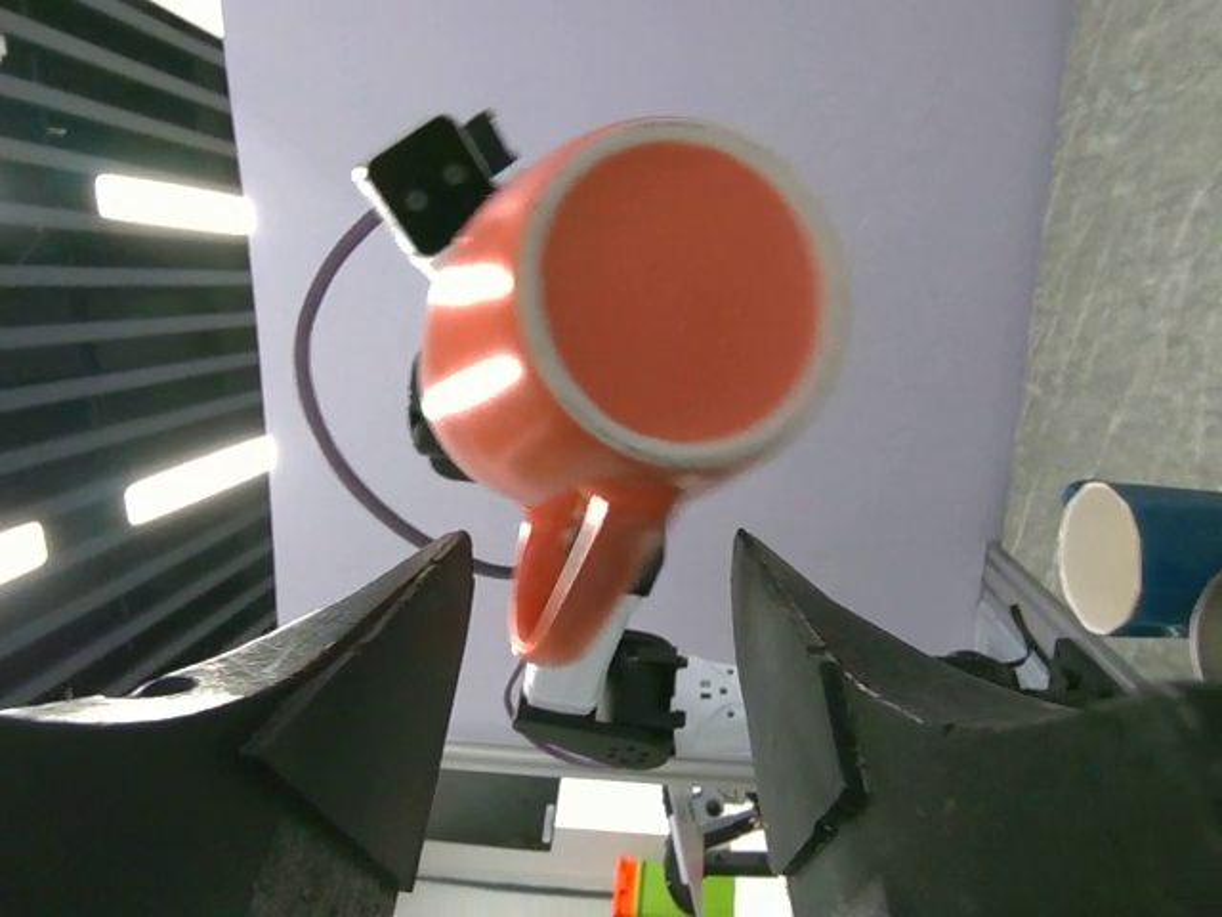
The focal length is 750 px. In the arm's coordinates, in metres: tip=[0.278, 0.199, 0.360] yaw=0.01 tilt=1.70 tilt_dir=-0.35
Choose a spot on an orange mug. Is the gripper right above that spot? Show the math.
Orange mug: pixel (638, 323)
Spot straight below the gripper: (599, 547)
Gap right in the picture: about -0.001 m
Gap up in the picture: about -0.047 m (measured parallel to the ground, though from here the point appears above the landing spot)
Picture right, in the arm's axes = (cos(yaw), sin(yaw)) = (cos(0.01), sin(0.01)) = (1.000, 0.010)
Picture up, in the arm's axes = (-sin(yaw), cos(yaw)) = (-0.010, 1.000)
Move = gap right * picture right + gap up * picture up = -0.001 * (1.000, 0.010) + (-0.047) * (-0.010, 1.000) = (-0.001, -0.047) m
Goal = tip + move = (0.278, 0.199) + (-0.001, -0.047) = (0.277, 0.152) m
Length of the move = sqrt((-0.001)^2 + (-0.047)^2) = 0.047 m
Lined up (within 0.02 m)? 0.047 >= 0.02, so no
